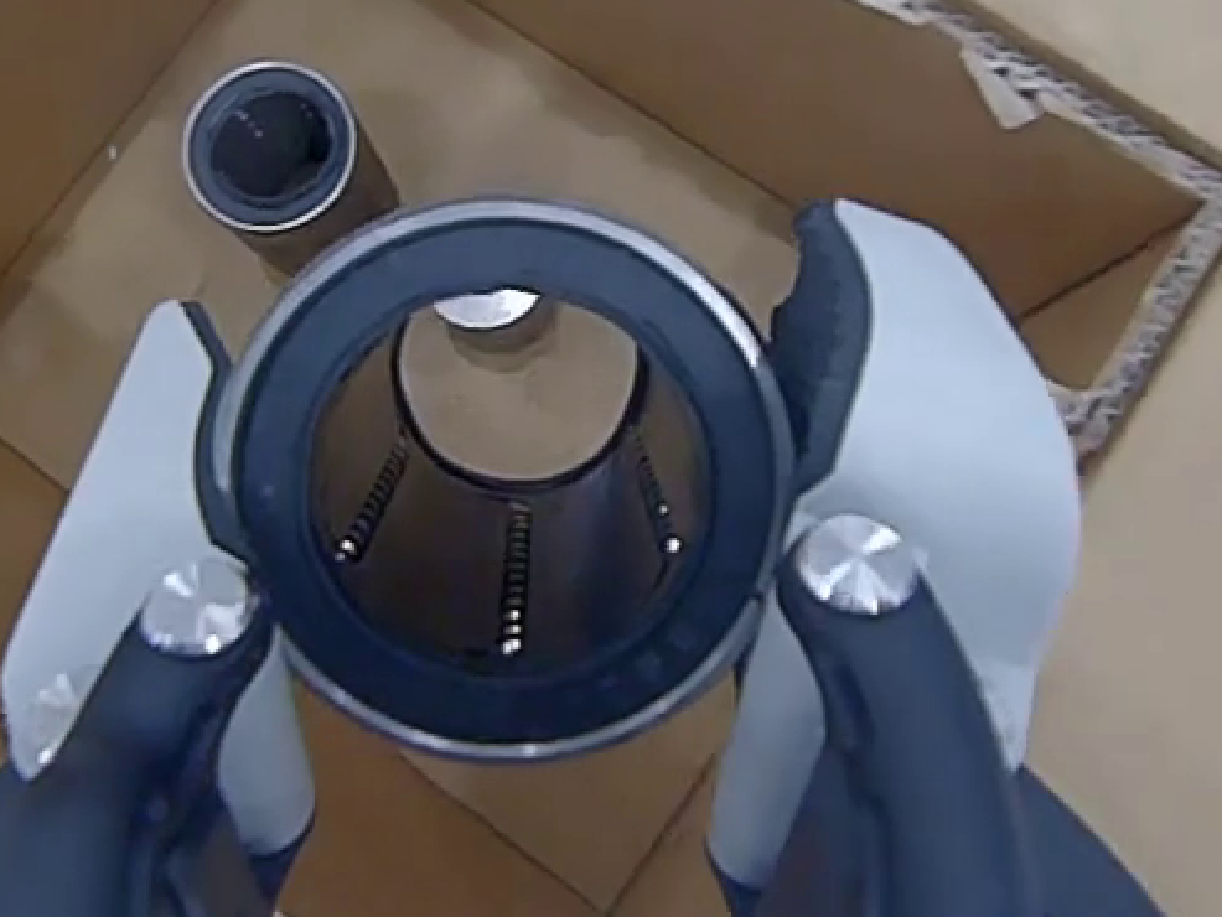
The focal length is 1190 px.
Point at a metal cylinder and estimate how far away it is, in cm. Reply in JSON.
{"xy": [278, 152], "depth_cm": 35.4}
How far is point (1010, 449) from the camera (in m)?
0.093
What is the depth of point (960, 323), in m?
0.101
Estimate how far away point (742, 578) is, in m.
0.097
